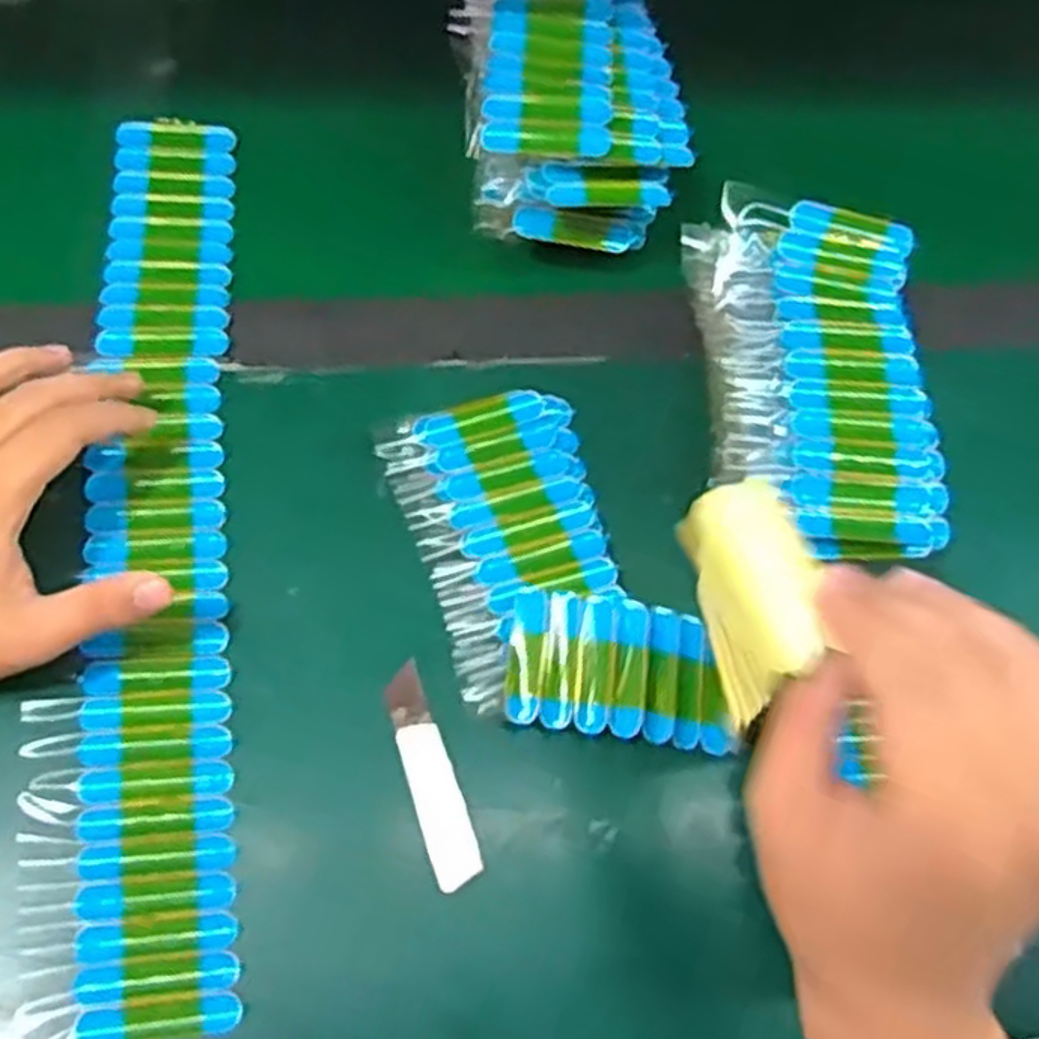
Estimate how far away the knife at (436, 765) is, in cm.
43.6
